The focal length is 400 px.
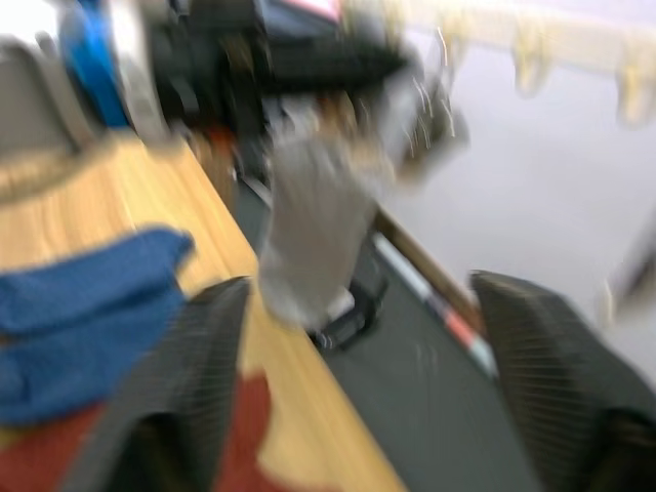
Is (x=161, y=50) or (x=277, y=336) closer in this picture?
(x=161, y=50)

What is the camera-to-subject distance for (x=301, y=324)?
1.162ft

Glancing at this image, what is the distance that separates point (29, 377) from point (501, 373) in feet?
0.99

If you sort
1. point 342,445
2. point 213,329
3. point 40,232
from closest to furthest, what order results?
point 213,329, point 342,445, point 40,232

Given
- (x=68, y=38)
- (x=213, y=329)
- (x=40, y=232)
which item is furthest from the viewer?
(x=40, y=232)

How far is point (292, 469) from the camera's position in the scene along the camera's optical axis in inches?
10.32

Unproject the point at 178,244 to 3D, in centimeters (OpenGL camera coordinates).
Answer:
(-14.8, -0.2, -40.0)

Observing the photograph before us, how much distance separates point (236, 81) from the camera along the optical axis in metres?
0.18

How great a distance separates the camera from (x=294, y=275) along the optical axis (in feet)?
1.15

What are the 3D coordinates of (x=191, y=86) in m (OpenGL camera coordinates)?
(-0.059, 0.068, -0.174)

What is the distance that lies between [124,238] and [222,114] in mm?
265

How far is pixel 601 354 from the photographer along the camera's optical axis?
0.07 metres

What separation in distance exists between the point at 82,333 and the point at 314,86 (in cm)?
25.9

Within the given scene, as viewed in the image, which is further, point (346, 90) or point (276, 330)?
point (276, 330)

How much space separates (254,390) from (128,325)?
0.12m

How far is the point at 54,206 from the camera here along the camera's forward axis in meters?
0.43

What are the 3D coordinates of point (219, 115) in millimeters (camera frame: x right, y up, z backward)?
(-50, 60, -188)

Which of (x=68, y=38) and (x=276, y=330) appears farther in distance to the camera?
(x=276, y=330)

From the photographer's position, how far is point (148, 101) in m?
0.17

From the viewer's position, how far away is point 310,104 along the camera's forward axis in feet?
0.66

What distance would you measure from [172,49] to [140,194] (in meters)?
0.33

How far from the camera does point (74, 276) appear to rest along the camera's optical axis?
1.142ft

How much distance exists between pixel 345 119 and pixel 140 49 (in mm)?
103
